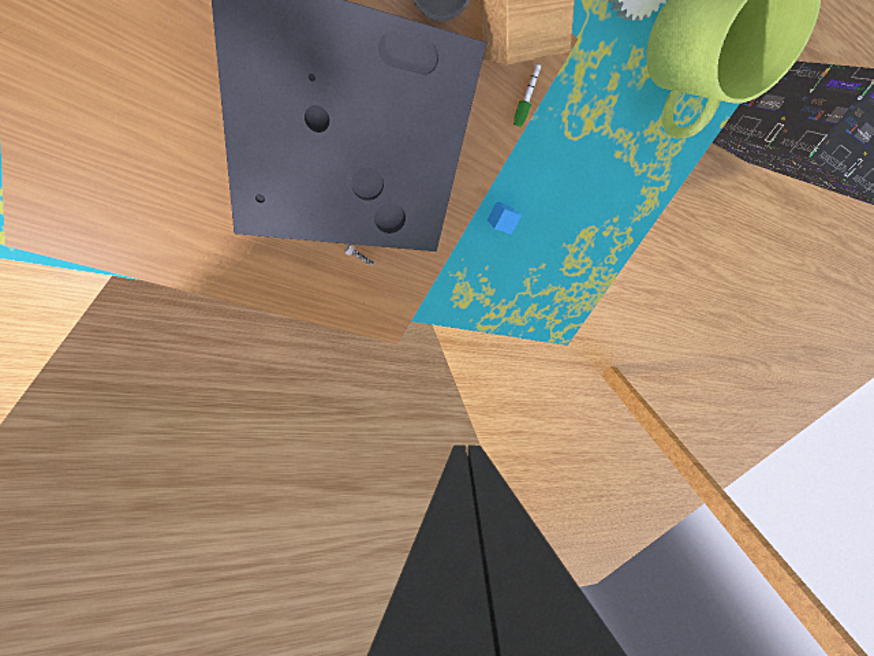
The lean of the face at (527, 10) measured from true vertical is 90 degrees.
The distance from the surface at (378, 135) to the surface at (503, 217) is 15.5 centimetres.
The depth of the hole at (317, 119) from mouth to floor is 2.4 centimetres.
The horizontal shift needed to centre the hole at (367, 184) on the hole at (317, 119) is 6.4 centimetres.
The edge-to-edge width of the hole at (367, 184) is 2.9 centimetres.
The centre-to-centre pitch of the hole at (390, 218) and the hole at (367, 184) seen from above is 3.8 centimetres.
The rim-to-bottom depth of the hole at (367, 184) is 0.6 centimetres.
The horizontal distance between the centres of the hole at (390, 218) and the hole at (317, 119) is 10.2 centimetres.
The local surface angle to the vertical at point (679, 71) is 0 degrees.
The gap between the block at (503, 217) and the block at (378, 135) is 6.2 centimetres.
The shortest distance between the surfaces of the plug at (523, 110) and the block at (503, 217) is 7.6 centimetres.
